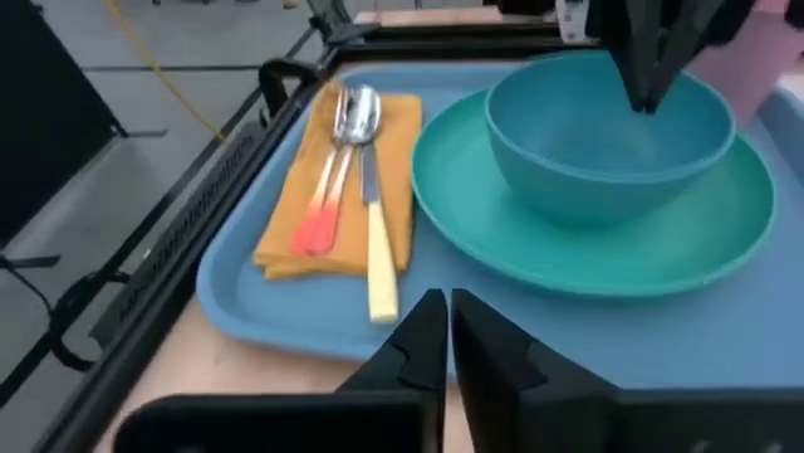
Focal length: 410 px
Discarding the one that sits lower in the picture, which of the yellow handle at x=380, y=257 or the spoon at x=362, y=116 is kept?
The spoon.

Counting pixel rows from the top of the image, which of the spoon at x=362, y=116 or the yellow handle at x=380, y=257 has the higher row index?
The yellow handle.

